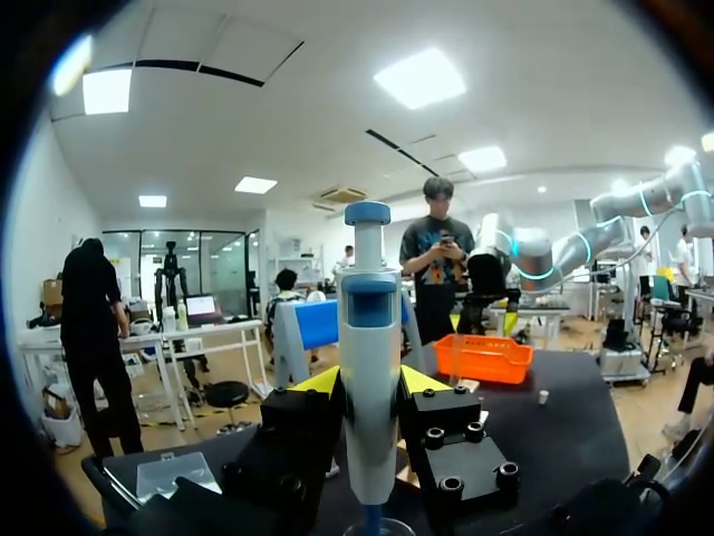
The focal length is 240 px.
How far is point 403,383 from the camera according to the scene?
0.272 ft

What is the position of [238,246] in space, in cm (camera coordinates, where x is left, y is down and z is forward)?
(330.8, -85.0, 534.2)

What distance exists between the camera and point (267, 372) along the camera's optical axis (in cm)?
242.5

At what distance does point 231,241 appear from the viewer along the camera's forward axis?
17.062 feet

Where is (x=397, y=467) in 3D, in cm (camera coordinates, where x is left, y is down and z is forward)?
(-4.7, 30.1, 29.1)

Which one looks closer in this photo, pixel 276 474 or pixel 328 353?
pixel 276 474

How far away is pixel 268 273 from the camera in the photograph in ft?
15.54

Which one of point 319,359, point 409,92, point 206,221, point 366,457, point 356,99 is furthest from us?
point 206,221

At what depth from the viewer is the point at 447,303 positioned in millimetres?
1489

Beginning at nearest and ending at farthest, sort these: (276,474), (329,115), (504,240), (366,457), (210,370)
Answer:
(276,474)
(366,457)
(504,240)
(329,115)
(210,370)

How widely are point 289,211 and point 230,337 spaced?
3023 millimetres

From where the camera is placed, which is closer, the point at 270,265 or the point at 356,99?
the point at 356,99

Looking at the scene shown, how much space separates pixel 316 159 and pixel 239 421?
3113 millimetres

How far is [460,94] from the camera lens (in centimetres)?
154.8

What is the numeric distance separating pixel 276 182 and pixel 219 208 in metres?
1.85

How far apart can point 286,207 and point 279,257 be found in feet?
3.72

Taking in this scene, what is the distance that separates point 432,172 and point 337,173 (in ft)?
4.90

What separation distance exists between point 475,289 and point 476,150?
2988 millimetres

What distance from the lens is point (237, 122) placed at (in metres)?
1.74

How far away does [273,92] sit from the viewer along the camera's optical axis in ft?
4.75

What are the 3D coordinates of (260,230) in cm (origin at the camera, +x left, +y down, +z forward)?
(236.6, -107.7, 474.8)

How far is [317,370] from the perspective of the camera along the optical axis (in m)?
2.59

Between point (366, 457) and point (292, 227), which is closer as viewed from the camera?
point (366, 457)
